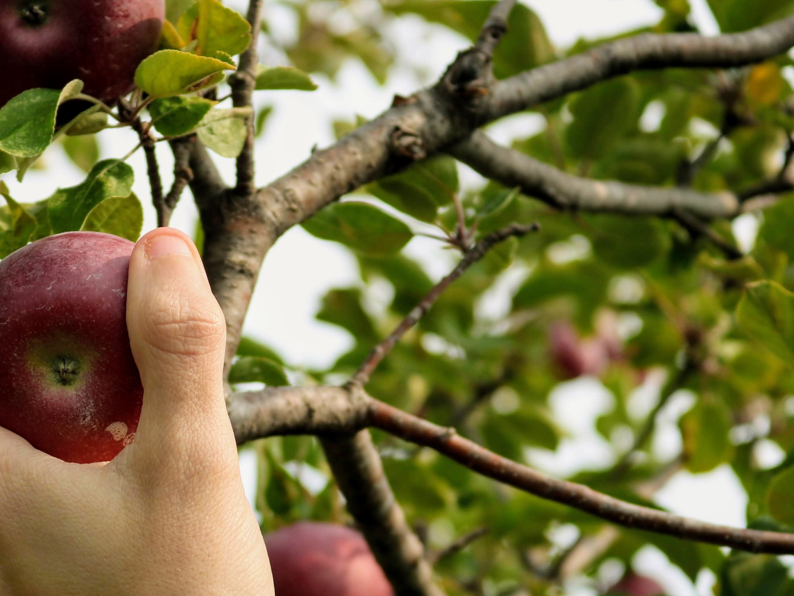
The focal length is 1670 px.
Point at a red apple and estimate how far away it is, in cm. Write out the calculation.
Pixel: (54, 348)
Opposite edges: (48, 236), (62, 459)
Span in pixels = √((62 − 48)² + (459 − 236)²) = 223 px
Actual span ≈ 6.8 cm
Depth = focal length × actual span / span in pixels = 1670 × 6.8 / 223 = 50.9 cm
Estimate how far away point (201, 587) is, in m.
0.47
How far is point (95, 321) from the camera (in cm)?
50.5
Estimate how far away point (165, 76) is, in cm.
55.1
